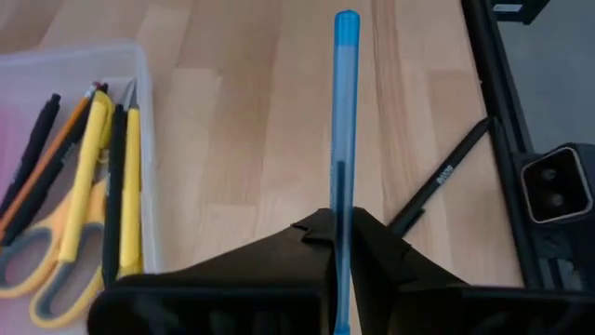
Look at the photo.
Query: How much is the distance from the supply box @ x=144, y=111 to pixel x=46, y=24?
Result: 0.195m
Query: How much is the distance from pixel x=521, y=215 to the blue pen @ x=344, y=140?
Result: 0.195m
Query: How much is the distance from pixel x=198, y=53 to pixel x=364, y=53?
Result: 0.160m
